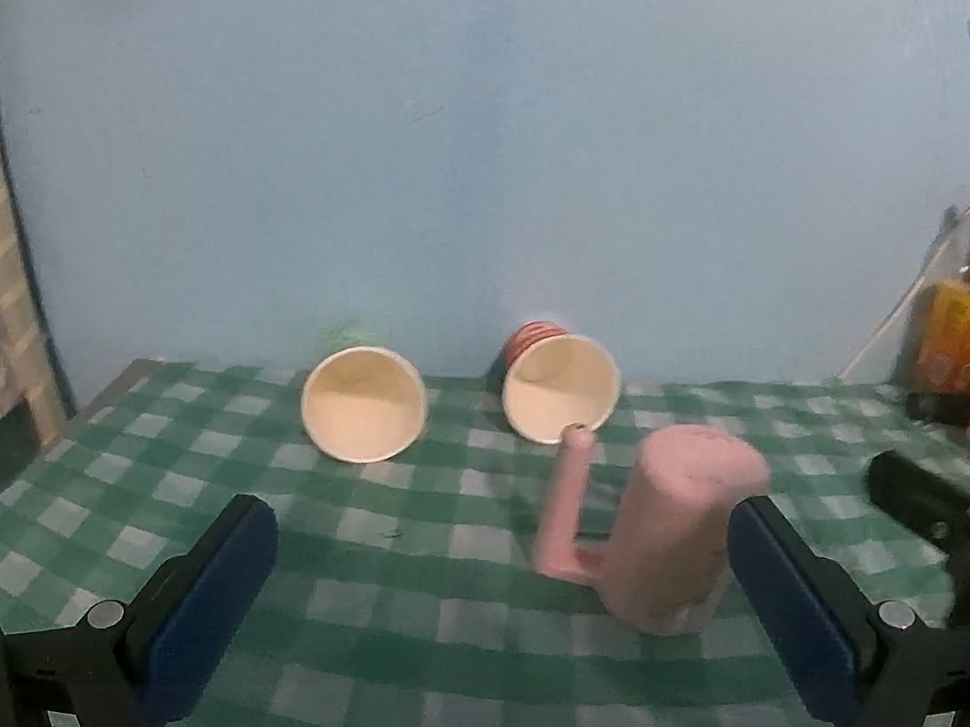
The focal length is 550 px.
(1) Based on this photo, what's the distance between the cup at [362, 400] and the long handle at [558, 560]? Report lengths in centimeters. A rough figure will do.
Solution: About 20 centimeters.
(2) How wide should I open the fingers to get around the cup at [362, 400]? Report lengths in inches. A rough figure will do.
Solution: About 3 inches.
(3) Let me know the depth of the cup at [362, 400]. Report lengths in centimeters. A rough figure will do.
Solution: About 40 centimeters.
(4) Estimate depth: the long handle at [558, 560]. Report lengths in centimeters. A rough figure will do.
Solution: About 28 centimeters.
